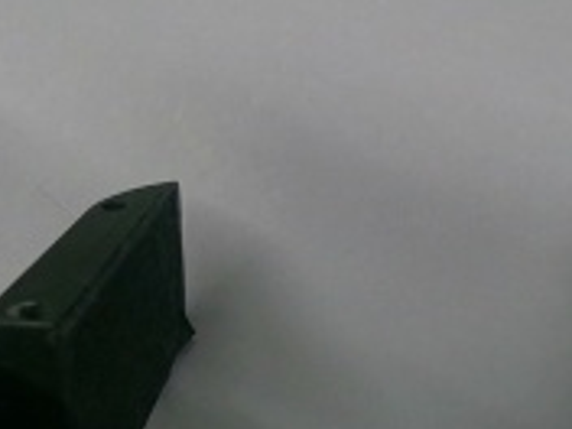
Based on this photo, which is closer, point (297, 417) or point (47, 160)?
point (297, 417)

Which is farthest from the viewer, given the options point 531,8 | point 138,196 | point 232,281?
point 531,8

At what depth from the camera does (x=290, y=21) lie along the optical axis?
0.133m

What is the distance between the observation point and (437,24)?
0.130 m

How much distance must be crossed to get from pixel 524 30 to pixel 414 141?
0.109 feet

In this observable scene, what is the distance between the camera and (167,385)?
0.335ft

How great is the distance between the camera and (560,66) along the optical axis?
12.3 centimetres

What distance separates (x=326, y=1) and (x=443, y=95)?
1.22 inches

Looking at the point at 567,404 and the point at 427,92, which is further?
the point at 427,92

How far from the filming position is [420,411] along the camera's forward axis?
97 mm

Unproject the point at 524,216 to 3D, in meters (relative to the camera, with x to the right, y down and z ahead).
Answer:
(0.038, 0.000, 0.110)

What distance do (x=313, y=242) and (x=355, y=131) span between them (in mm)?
22

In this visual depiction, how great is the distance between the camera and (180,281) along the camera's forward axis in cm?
10.2

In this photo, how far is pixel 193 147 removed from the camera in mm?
121

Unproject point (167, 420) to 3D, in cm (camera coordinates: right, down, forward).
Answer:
(-1.6, 2.8, 10.0)

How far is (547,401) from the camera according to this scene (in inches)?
3.80

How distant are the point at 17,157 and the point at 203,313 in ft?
0.143

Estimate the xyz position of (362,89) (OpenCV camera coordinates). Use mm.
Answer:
(14, -22, 124)

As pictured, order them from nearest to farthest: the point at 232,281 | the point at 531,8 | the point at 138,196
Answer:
the point at 138,196
the point at 232,281
the point at 531,8

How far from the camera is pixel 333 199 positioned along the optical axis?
114 mm

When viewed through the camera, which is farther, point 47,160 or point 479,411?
point 47,160

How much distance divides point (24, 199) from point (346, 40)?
6.2 cm
